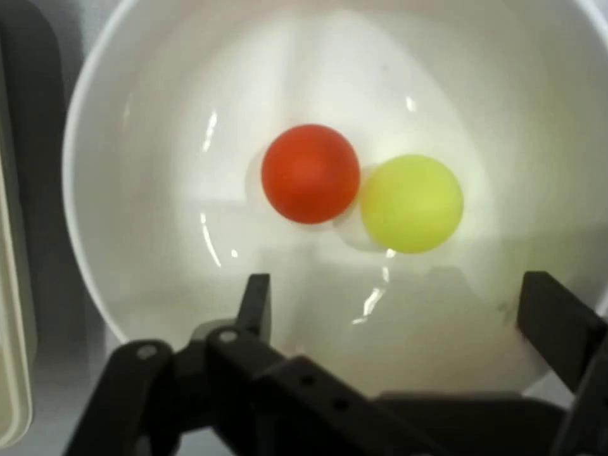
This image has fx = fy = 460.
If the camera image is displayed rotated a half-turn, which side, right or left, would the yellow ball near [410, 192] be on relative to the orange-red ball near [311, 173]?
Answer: left
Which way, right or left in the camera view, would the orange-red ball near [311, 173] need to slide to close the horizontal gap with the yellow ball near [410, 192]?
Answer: right
